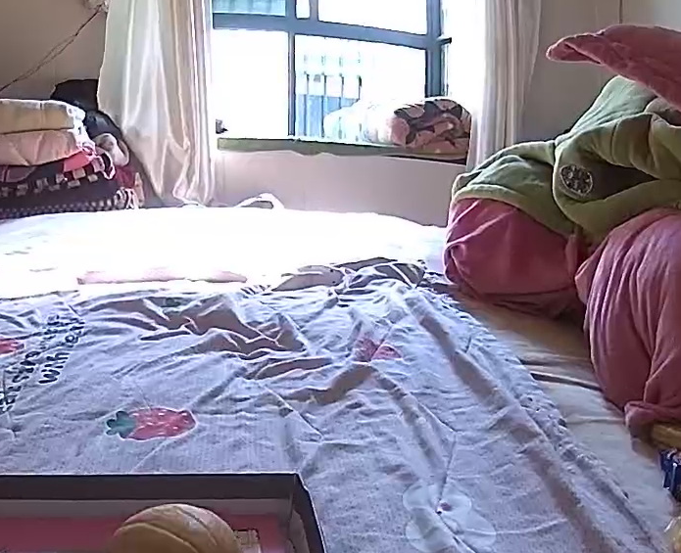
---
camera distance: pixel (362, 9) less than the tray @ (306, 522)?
No.
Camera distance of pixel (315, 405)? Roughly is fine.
0.5 meters.
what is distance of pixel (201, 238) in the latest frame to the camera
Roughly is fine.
1.2 meters.
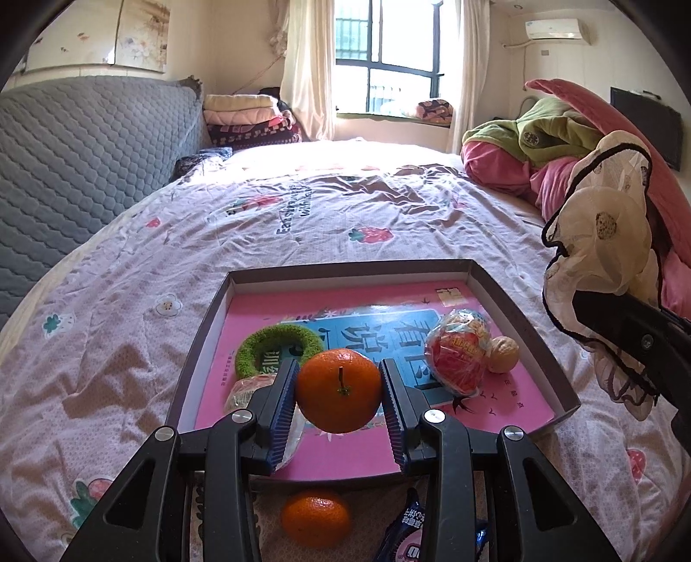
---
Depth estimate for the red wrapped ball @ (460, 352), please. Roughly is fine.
0.2 meters.
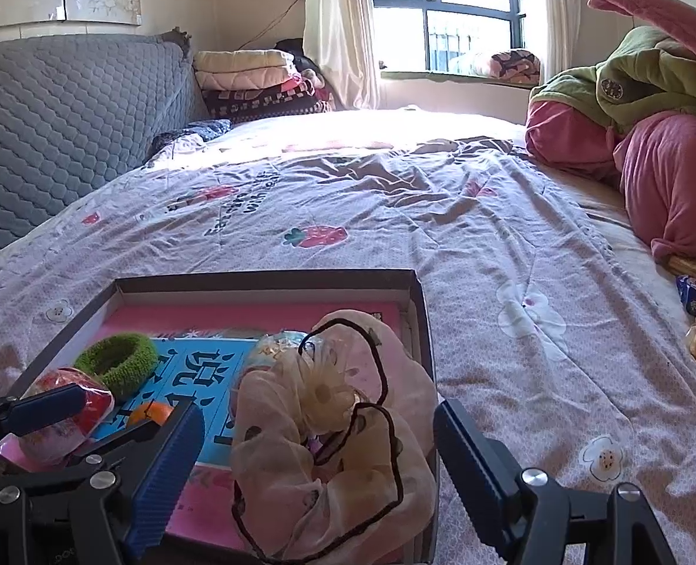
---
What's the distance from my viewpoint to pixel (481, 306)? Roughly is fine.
0.3 meters.
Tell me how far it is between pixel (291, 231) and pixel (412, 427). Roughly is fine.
0.3 meters.
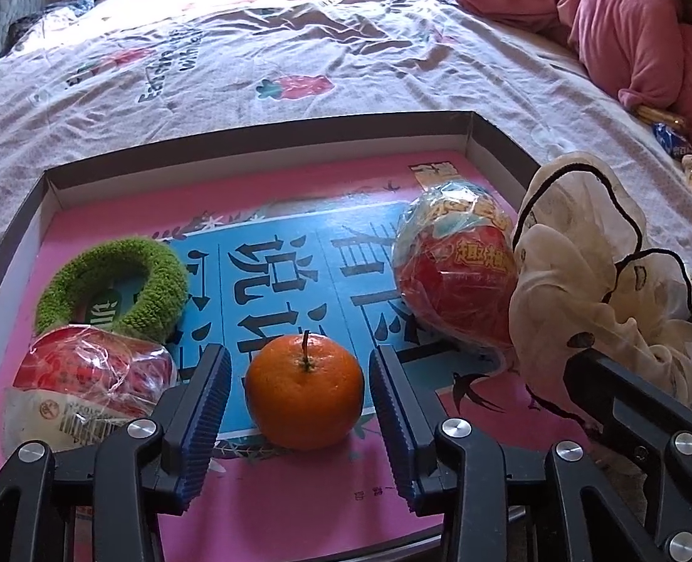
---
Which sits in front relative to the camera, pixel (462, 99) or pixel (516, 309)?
Pixel (516, 309).
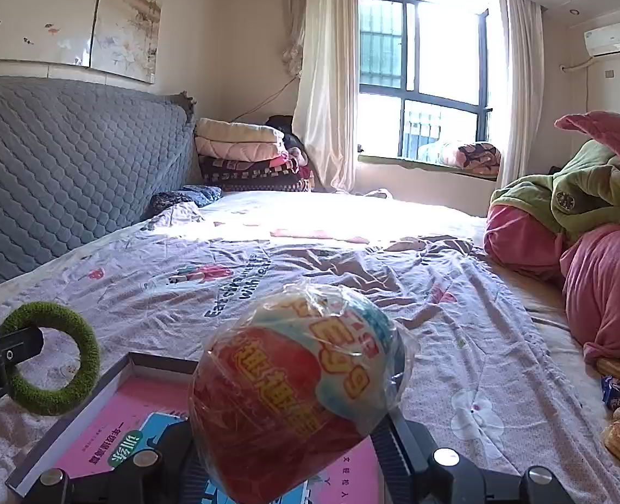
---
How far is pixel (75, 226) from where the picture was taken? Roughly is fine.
0.9 meters.
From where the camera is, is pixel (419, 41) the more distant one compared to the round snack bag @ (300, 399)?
Yes.
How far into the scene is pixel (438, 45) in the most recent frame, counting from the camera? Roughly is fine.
2.9 meters.
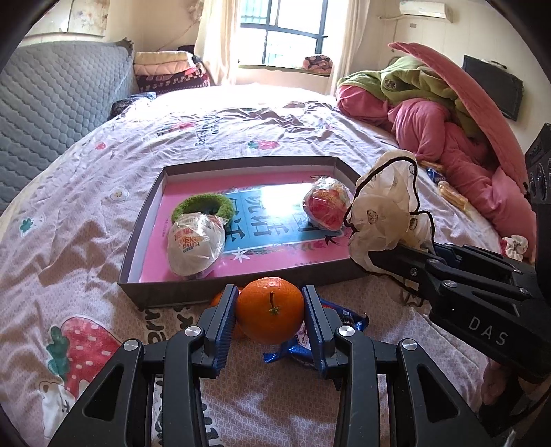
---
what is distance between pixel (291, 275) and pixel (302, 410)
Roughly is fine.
0.1 meters.
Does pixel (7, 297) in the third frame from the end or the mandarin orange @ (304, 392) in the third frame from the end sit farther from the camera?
Pixel (7, 297) in the third frame from the end.
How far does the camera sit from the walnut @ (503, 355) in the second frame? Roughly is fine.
0.2 meters.
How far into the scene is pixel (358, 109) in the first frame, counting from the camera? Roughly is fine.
3.5 meters.
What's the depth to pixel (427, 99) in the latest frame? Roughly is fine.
0.5 meters.
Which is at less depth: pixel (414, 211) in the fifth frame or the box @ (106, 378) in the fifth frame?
The box @ (106, 378) in the fifth frame.
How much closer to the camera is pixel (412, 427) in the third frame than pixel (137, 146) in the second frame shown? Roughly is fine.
0.5 meters.
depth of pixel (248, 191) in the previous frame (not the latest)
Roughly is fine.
1.7 meters.
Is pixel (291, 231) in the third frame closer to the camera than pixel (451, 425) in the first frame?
Yes.
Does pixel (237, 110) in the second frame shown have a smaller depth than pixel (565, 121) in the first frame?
Yes.
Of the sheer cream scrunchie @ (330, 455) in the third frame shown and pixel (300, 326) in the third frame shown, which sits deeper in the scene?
Pixel (300, 326) in the third frame shown.
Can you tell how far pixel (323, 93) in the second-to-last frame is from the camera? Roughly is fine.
2.4 meters.
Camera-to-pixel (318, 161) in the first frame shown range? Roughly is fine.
2.9 meters.
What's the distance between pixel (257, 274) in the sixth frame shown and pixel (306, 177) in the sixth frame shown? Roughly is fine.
0.2 meters.
